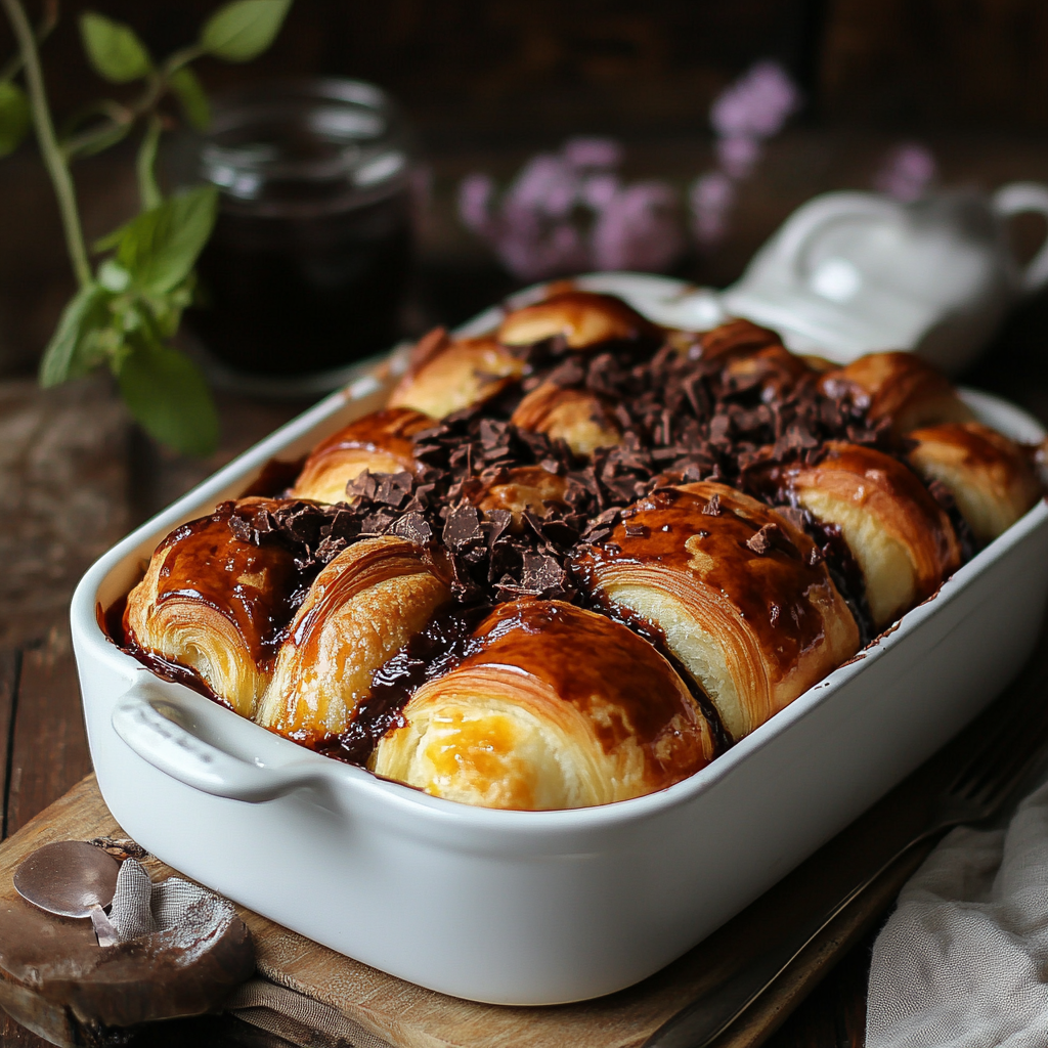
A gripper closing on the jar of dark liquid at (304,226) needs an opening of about 74 mm.
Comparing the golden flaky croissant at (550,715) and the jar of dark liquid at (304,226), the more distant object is the jar of dark liquid.
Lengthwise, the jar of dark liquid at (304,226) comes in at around 113 mm.
